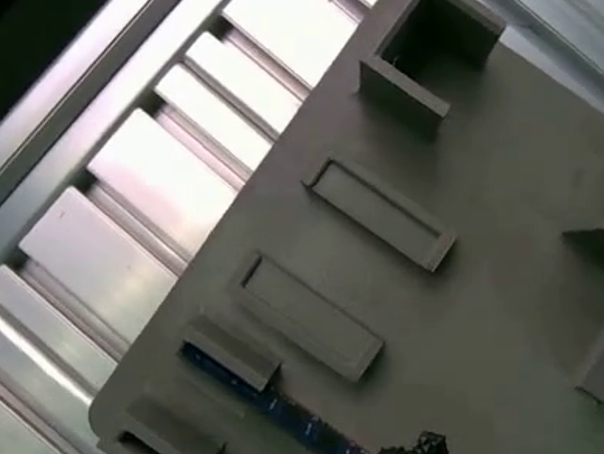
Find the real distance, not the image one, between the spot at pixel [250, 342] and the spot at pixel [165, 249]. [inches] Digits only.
1.9
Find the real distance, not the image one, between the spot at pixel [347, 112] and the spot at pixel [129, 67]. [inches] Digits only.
3.4
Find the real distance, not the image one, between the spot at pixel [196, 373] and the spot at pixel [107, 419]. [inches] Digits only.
1.4
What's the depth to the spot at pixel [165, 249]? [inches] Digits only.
9.5
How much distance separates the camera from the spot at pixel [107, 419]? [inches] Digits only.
9.2
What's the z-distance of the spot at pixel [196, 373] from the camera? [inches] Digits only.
9.1
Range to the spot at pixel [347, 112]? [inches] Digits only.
9.0
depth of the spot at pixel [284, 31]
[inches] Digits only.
9.4
